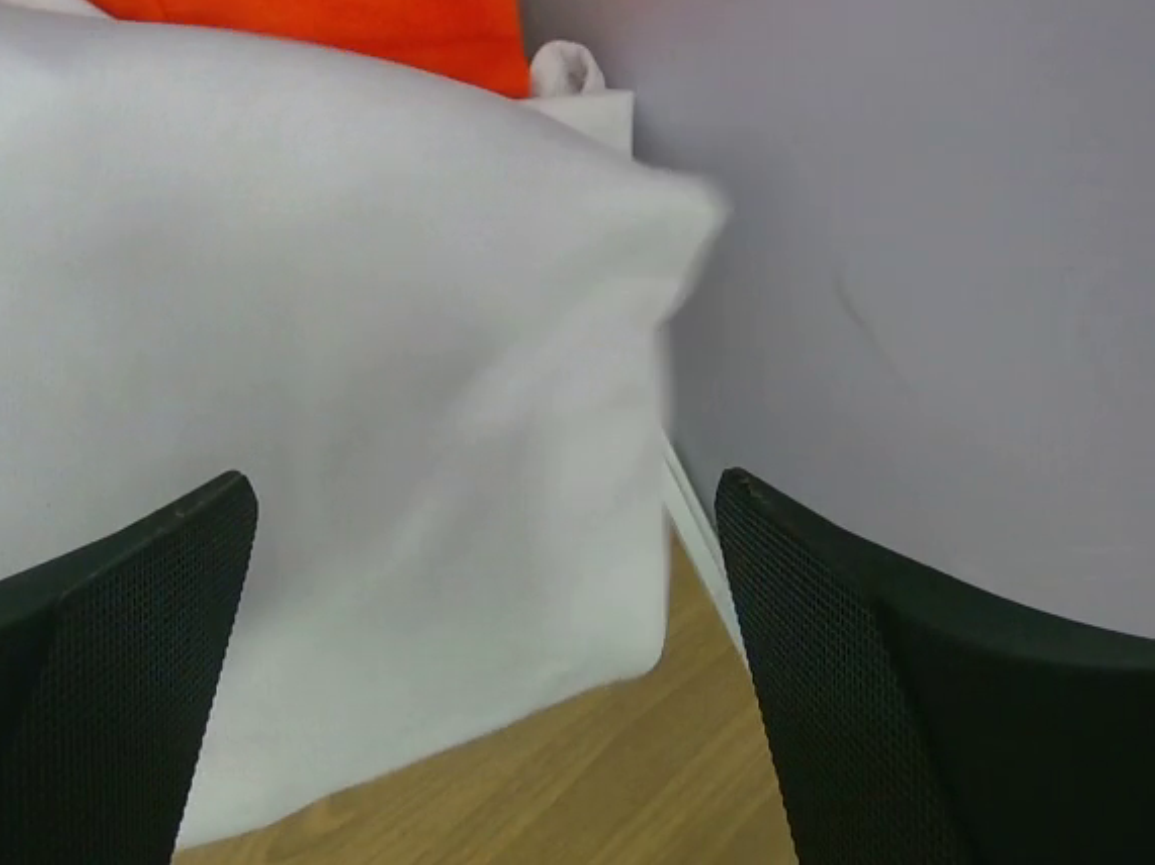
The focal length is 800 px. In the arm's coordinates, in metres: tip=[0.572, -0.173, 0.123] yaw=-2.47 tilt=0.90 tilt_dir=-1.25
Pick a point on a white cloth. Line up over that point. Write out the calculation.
White cloth: at (168, 257)
Spot straight below the gripper: (395, 453)
Gap right in the image ≈ -0.053 m
Gap up in the image ≈ 0.047 m
Image right, in the arm's axes = (cos(yaw), sin(yaw)) = (cos(-2.47), sin(-2.47)) = (-0.783, -0.622)
Image up, in the arm's axes = (-sin(yaw), cos(yaw)) = (0.622, -0.783)
Move = gap right × image right + gap up × image up = -0.053 × (-0.783, -0.622) + 0.047 × (0.622, -0.783) = (0.071, -0.004) m
New position = tip + move = (0.572, -0.173) + (0.071, -0.004) = (0.643, -0.177) m
Length of the move = √(0.071² + (-0.004)²) = 0.071 m
Lined up before the move (within 0.02 m)? 0.071 ≥ 0.02, so no
